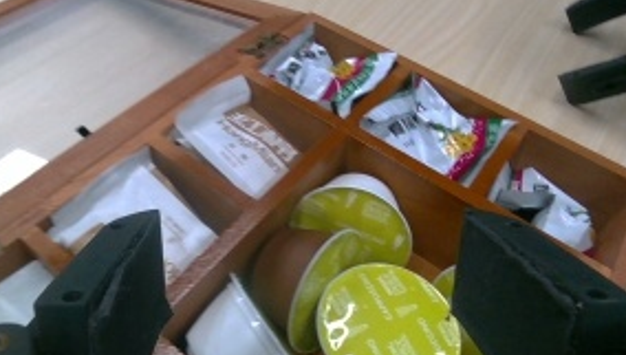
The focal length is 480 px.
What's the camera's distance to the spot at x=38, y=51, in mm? 299mm.
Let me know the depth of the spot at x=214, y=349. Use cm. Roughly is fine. 16cm.
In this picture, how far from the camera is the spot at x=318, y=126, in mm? 230mm.
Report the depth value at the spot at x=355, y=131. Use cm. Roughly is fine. 22cm.
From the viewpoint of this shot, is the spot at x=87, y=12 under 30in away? Yes.
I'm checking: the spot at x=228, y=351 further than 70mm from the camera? Yes.
